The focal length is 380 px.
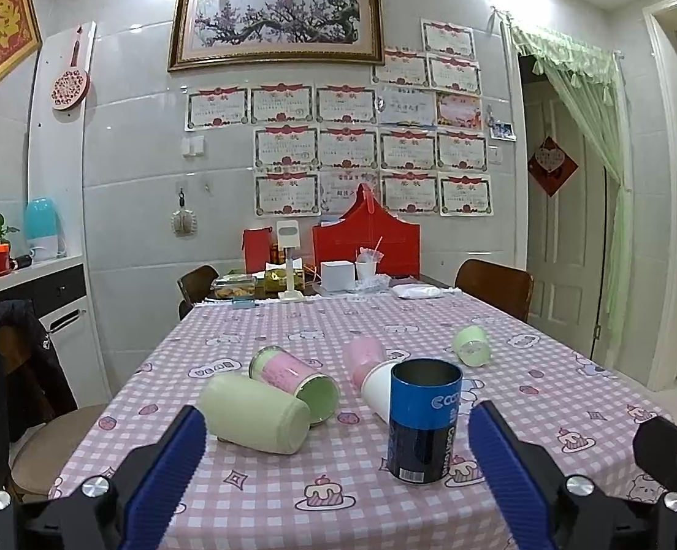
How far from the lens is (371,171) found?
161.7 centimetres

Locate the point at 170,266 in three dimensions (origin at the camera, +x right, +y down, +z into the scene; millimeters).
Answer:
(-740, -48, 1554)

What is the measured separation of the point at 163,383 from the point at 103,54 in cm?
172.0

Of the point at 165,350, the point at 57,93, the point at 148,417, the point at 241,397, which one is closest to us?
the point at 241,397

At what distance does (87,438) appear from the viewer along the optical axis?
0.36m

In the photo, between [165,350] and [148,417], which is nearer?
[148,417]

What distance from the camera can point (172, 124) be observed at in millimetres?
1463

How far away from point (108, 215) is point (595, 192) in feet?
9.18

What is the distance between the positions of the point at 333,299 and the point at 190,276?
1.571 feet

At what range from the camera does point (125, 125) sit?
1427 mm

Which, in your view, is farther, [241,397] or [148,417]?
[148,417]

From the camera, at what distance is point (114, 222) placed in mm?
1486

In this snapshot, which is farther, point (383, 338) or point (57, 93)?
point (57, 93)

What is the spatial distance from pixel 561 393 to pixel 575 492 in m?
0.51

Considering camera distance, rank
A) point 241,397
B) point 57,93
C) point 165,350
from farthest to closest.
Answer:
point 57,93 → point 165,350 → point 241,397

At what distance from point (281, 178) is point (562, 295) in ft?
6.67

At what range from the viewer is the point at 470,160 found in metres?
1.67

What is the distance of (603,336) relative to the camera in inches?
81.33

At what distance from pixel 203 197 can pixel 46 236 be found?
0.77 metres

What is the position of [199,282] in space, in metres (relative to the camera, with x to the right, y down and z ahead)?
(-0.454, 0.019, 1.182)

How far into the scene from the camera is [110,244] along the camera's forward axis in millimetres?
1497

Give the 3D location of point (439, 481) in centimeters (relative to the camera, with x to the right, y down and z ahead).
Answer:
(10.0, 19.9, 31.9)

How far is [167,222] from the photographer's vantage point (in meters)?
1.52
